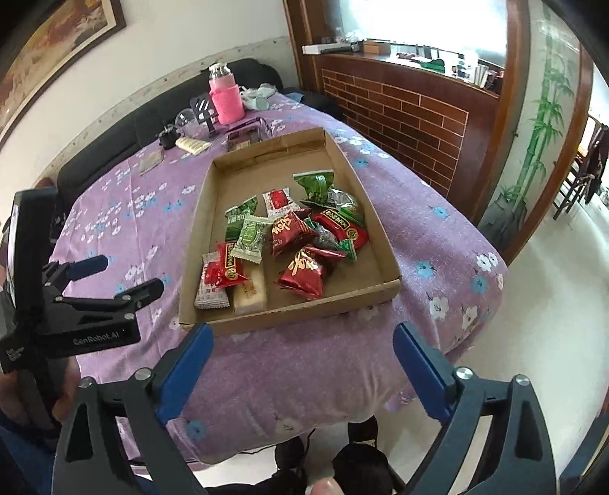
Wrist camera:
The camera sees the snacks at pixel (289, 236) at a depth of 236 mm.
The image puts the cardboard tray at pixel (383, 263) at a depth of 218 mm.
From where the picture was taken, the surface at (496, 171) is about 609 mm away.
